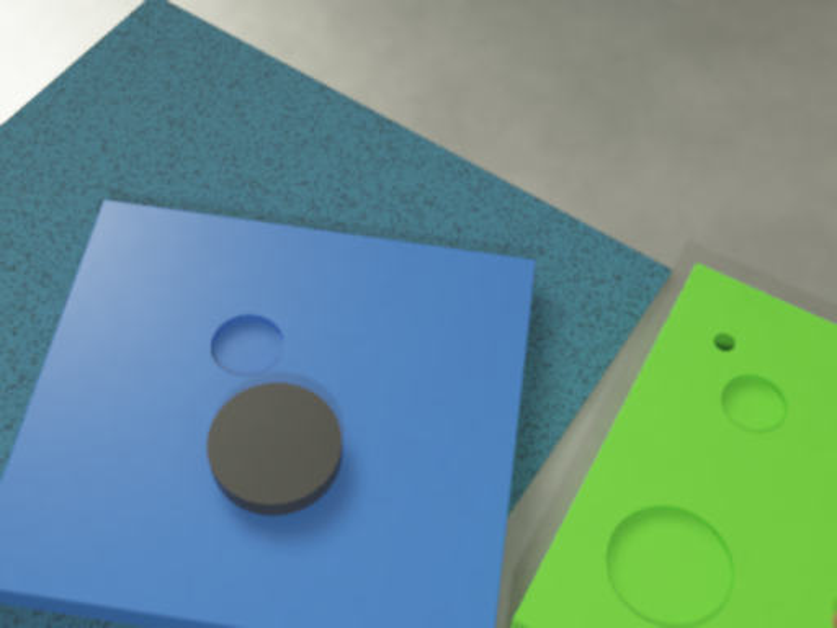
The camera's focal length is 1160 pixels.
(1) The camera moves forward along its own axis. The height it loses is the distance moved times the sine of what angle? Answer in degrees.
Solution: roughly 58°
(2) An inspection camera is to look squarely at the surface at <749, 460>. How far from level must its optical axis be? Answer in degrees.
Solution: roughly 90°
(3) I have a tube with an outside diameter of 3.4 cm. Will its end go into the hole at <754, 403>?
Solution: no
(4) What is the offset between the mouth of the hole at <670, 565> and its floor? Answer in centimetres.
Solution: roughly 0.3 cm
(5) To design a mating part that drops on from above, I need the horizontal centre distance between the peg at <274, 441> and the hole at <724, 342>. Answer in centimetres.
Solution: roughly 16.1 cm
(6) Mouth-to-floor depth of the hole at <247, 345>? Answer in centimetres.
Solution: roughly 0.4 cm
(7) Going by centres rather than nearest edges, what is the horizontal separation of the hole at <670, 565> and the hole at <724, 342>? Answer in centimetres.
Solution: roughly 8.7 cm
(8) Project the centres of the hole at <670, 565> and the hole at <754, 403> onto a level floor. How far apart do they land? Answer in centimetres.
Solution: roughly 6.8 cm
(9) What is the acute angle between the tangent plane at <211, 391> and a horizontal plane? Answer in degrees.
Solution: roughly 0°
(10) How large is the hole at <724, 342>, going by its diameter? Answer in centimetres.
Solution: roughly 0.8 cm
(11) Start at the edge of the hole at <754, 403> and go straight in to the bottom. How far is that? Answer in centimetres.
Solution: roughly 0.4 cm
